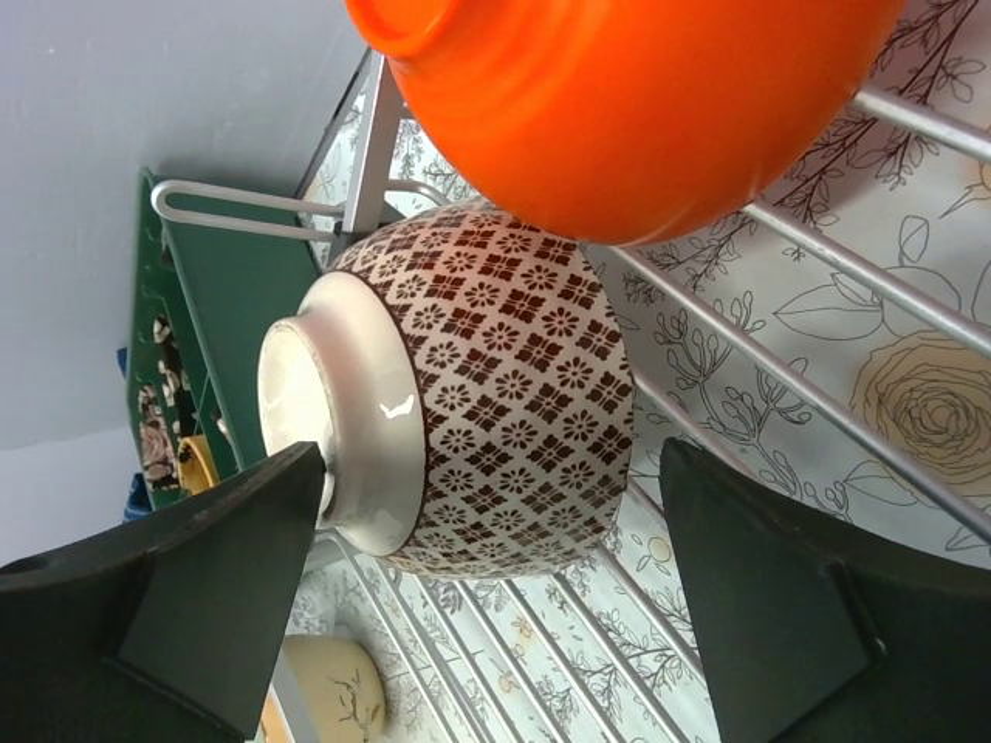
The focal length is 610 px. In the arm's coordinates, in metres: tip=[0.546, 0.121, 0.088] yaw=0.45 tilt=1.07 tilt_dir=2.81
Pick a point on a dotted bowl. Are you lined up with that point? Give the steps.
Dotted bowl: pixel (496, 395)
Where the gripper would land if lowered vertically: (490, 456)
Gap right in the image ≈ 0.011 m
Gap up in the image ≈ 0.018 m
Image right, in the arm's axes = (cos(yaw), sin(yaw)) = (cos(0.45), sin(0.45)) = (0.900, 0.435)
Image up, in the arm's axes = (-sin(yaw), cos(yaw)) = (-0.435, 0.900)
Move = gap right × image right + gap up × image up = 0.011 × (0.900, 0.435) + 0.018 × (-0.435, 0.900) = (0.002, 0.021) m
New position = tip + move = (0.546, 0.121) + (0.002, 0.021) = (0.548, 0.142) m
Length of the move = √(0.002² + 0.021²) = 0.021 m
Lined up (within 0.02 m)? 0.021 ≥ 0.02, so no
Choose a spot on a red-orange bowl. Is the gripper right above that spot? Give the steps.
Red-orange bowl: pixel (620, 93)
Where the gripper would land if lowered vertically: (490, 456)
Gap right in the image ≈ 0.049 m
Gap up in the image ≈ 0.072 m
Image right, in the arm's axes = (cos(yaw), sin(yaw)) = (cos(0.45), sin(0.45)) = (0.900, 0.435)
Image up, in the arm's axes = (-sin(yaw), cos(yaw)) = (-0.435, 0.900)
Move = gap right × image right + gap up × image up = 0.049 × (0.900, 0.435) + 0.072 × (-0.435, 0.900) = (0.013, 0.086) m
New position = tip + move = (0.546, 0.121) + (0.013, 0.086) = (0.559, 0.207) m
Length of the move = √(0.013² + 0.086²) = 0.087 m
Lined up (within 0.02 m)? 0.087 ≥ 0.02, so no
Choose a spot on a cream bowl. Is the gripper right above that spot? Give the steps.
Cream bowl: pixel (333, 689)
Where the gripper would land if lowered vertically: (490, 456)
Gap right in the image ≈ -0.201 m
Gap up in the image ≈ -0.212 m
Image right, in the arm's axes = (cos(yaw), sin(yaw)) = (cos(0.45), sin(0.45)) = (0.900, 0.435)
Image up, in the arm's axes = (-sin(yaw), cos(yaw)) = (-0.435, 0.900)
Move = gap right × image right + gap up × image up = -0.201 × (0.900, 0.435) + (-0.212) × (-0.435, 0.900) = (-0.089, -0.278) m
New position = tip + move = (0.546, 0.121) + (-0.089, -0.278) = (0.457, -0.157) m
Length of the move = √((-0.089)² + (-0.278)²) = 0.292 m
Lined up (within 0.02 m)? 0.292 ≥ 0.02, so no
